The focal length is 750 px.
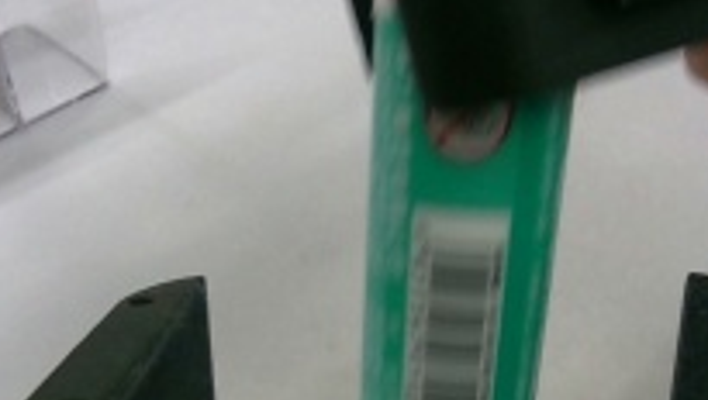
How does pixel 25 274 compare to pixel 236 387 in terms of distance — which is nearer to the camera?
pixel 236 387

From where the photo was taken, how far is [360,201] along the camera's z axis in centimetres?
28.1

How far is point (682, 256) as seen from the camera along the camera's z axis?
0.914 feet

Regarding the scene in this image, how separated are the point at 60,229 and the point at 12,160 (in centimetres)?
4.0

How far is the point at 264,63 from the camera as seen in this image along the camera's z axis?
33.6 centimetres

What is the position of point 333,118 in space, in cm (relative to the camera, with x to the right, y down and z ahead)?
(-0.8, -3.3, 31.4)

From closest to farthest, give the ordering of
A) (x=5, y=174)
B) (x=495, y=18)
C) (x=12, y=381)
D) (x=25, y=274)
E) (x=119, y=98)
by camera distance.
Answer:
1. (x=495, y=18)
2. (x=12, y=381)
3. (x=25, y=274)
4. (x=5, y=174)
5. (x=119, y=98)

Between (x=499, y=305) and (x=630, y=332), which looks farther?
(x=630, y=332)

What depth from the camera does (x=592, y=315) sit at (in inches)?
9.98

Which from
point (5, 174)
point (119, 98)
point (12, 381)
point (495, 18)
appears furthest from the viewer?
point (119, 98)

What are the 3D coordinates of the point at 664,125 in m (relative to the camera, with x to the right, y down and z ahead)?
(0.141, -0.033, 0.338)

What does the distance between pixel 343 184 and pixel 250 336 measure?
78 mm

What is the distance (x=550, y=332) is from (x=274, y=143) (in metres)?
0.13

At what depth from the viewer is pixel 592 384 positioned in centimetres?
23.3

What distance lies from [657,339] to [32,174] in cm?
22.7

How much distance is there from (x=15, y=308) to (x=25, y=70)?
0.09m

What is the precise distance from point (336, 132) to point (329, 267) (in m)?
0.07

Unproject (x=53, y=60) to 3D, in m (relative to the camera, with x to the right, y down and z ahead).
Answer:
(-0.110, -0.051, 0.284)

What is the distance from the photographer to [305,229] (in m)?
0.27

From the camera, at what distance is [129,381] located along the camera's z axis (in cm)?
7.3

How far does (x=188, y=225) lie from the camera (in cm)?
26.3

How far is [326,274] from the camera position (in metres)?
0.25

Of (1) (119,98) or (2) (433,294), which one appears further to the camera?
(1) (119,98)
